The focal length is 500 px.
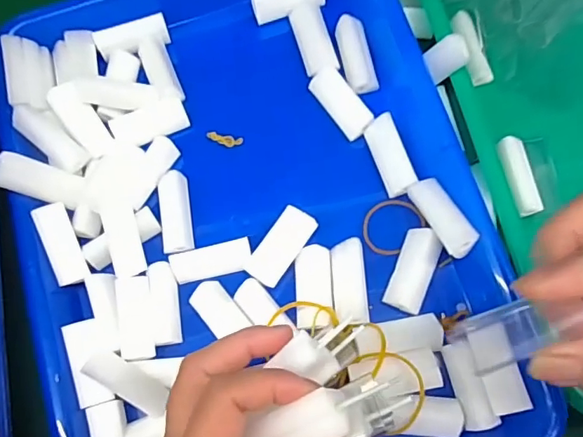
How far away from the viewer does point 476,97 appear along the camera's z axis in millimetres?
315

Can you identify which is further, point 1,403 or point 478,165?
point 478,165

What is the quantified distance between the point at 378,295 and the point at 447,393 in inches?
2.50

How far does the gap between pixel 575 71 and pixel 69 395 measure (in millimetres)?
349

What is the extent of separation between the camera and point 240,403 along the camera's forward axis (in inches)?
6.75

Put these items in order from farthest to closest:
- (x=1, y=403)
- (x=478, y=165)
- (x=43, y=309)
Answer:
1. (x=478, y=165)
2. (x=43, y=309)
3. (x=1, y=403)

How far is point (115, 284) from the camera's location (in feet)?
0.888

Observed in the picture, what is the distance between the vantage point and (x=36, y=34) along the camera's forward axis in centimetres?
32.3

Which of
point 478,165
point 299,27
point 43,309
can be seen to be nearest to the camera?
point 43,309

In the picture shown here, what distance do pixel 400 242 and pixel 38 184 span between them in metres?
0.208

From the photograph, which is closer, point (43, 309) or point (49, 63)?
point (43, 309)

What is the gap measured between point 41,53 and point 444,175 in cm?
25.5

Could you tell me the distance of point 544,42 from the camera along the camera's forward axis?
33.2 centimetres

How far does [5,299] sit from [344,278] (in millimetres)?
185

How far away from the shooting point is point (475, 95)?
315 mm

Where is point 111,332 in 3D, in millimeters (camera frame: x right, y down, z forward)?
(-97, 62, 259)

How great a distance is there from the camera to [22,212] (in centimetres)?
27.5

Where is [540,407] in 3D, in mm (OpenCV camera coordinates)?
(122, 93, 242)

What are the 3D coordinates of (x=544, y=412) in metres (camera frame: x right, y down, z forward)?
(0.123, 0.095, 0.241)

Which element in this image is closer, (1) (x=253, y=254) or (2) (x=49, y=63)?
(1) (x=253, y=254)

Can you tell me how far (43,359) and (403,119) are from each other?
0.242m

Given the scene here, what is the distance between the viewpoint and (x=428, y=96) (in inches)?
11.87

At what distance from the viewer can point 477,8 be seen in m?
0.341
